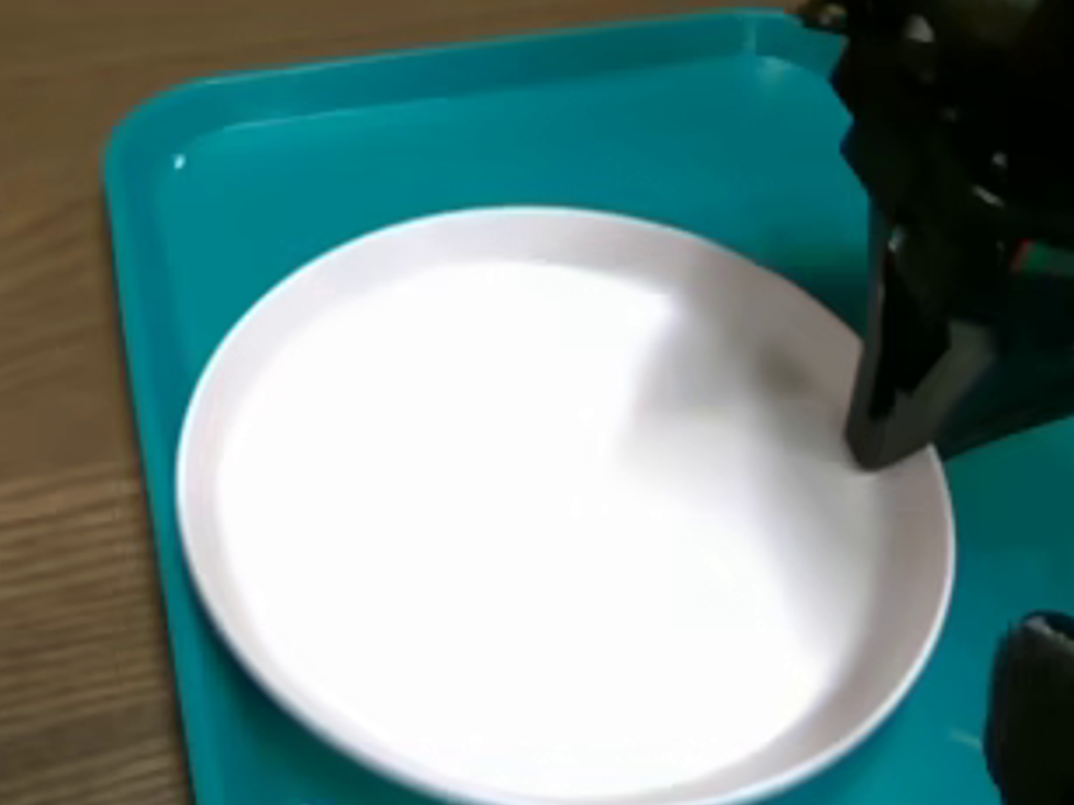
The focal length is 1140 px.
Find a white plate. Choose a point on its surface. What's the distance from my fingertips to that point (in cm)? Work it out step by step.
Where the fingertips would meet: pixel (439, 658), depth ≈ 9.5 cm
White plate: pixel (568, 579), depth ≈ 26.9 cm
Forward = object depth − fingertip depth = 26.9 − 9.5 = 17.4 cm
Right of the fingertips ≈ 2.9 cm
Down from the fingertips ≈ 4.3 cm
Total distance = √(forward² + right² + down²) = √(17.4² + 2.9² + 4.3²) = 18.2 cm
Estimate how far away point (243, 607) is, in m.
0.255
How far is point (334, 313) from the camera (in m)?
0.335
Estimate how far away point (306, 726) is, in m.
0.231
